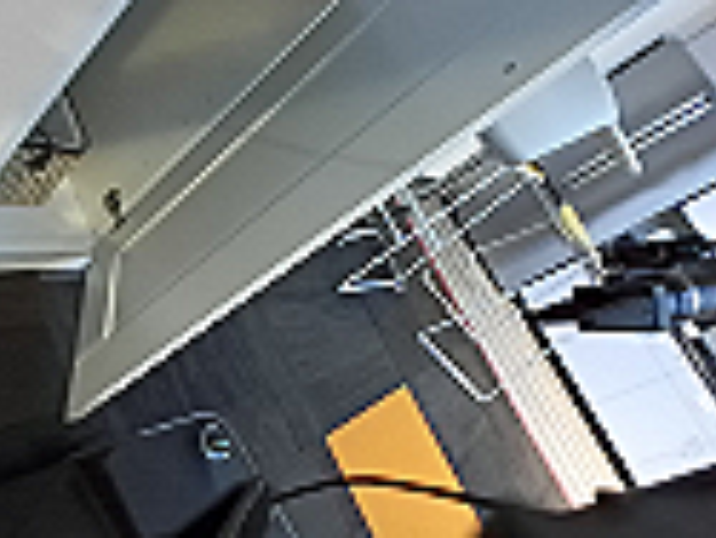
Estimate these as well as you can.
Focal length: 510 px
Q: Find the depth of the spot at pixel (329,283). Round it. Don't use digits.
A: Two hundred two centimetres
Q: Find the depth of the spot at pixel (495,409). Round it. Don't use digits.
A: Two hundred sixty-seven centimetres
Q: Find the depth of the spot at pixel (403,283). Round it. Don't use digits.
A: Two hundred sixty-four centimetres
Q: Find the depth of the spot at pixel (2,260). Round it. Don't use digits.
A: Ninety-five centimetres
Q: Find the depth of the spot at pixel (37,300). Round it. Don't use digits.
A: One hundred one centimetres
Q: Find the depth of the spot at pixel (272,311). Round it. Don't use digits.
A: One hundred sixty-two centimetres
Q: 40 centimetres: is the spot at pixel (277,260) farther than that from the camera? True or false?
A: True
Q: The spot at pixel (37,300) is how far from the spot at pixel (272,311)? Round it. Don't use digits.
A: Seventy-three centimetres
